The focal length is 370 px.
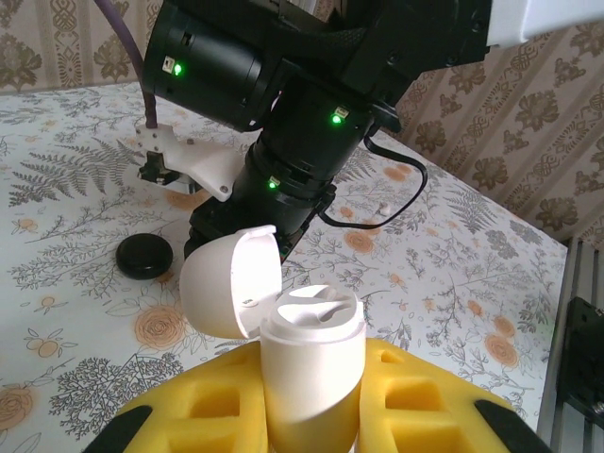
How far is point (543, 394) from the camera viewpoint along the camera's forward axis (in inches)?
15.02

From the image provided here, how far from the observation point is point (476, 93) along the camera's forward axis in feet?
2.27

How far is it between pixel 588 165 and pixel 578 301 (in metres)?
0.27

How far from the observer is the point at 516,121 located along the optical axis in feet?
2.19

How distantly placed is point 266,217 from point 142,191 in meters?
0.24

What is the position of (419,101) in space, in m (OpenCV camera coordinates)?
(0.237, -0.261, 0.760)

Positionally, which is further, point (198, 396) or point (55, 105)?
point (55, 105)

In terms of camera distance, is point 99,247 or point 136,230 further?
point 136,230

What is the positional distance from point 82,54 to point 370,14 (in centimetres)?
55.5

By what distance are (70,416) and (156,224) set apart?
0.20m

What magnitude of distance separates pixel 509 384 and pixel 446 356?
71mm

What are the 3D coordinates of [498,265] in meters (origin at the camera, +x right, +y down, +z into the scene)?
(0.281, 0.056, 0.531)

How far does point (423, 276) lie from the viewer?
462 mm

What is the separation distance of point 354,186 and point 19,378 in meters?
0.45

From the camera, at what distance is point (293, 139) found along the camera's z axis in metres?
0.21

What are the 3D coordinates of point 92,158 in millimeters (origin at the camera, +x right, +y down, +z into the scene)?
(-252, -82, 432)

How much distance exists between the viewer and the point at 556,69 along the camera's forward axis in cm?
60.7

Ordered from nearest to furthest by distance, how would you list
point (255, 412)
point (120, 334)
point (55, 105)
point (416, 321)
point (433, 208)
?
point (255, 412)
point (120, 334)
point (416, 321)
point (55, 105)
point (433, 208)

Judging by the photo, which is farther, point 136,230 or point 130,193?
point 130,193

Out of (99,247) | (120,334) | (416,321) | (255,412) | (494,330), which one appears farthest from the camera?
(494,330)

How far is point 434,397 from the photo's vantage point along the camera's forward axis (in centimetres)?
6.7

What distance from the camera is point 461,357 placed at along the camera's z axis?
15.08 inches

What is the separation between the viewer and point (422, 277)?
45.8cm
